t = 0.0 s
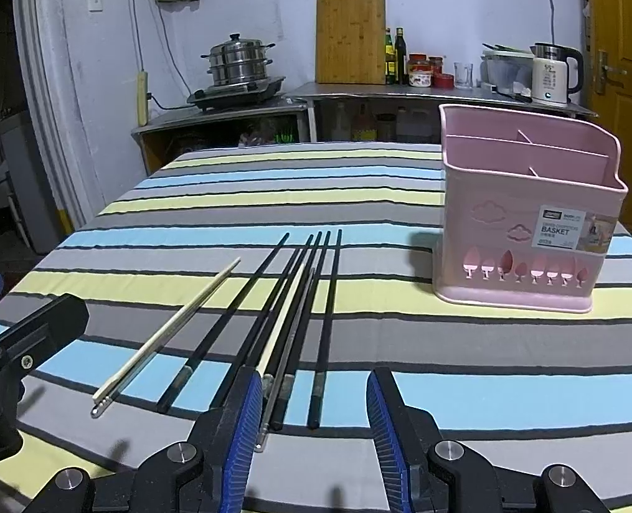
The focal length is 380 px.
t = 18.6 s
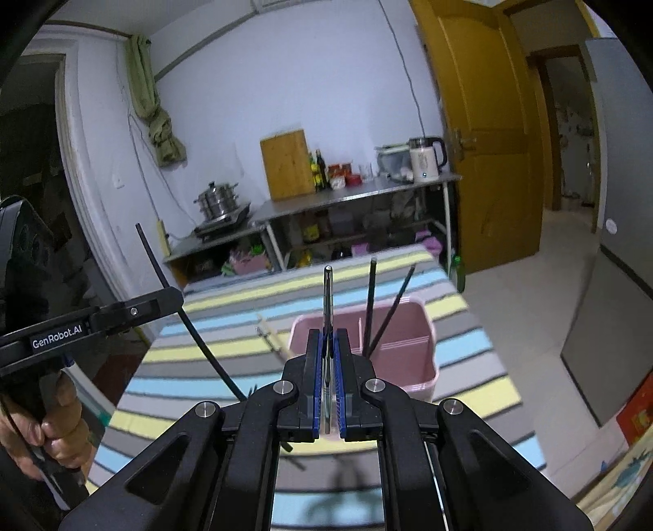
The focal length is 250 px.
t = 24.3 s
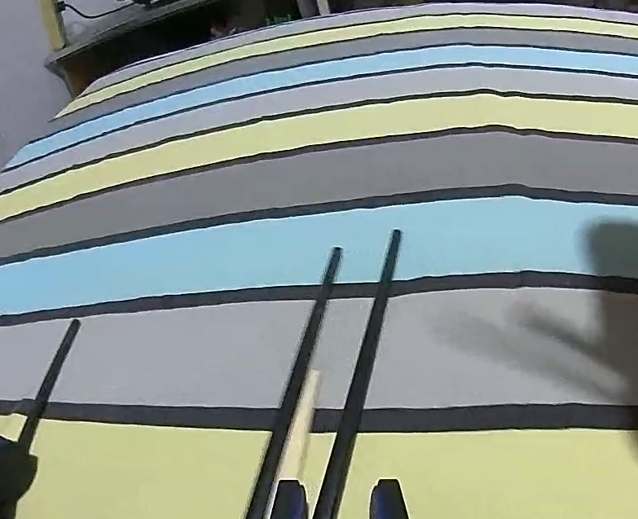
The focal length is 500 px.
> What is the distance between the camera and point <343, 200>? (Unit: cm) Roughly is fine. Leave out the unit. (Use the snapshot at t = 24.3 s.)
22
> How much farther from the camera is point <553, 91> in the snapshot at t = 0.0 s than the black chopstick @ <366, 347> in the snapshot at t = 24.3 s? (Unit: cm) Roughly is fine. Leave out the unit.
95
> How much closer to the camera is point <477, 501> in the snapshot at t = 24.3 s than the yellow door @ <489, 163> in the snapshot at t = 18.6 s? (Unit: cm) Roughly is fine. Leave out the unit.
109
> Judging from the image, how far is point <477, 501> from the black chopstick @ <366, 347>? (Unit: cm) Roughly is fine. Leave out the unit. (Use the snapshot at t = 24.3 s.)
6
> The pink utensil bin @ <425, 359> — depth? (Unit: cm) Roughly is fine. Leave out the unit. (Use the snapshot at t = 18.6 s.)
24
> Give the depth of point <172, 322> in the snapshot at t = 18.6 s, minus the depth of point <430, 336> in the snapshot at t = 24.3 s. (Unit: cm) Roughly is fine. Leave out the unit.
49
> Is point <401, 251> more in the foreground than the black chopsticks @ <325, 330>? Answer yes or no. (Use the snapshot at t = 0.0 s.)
no
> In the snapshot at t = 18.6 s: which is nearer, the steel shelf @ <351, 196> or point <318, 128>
steel shelf @ <351, 196>
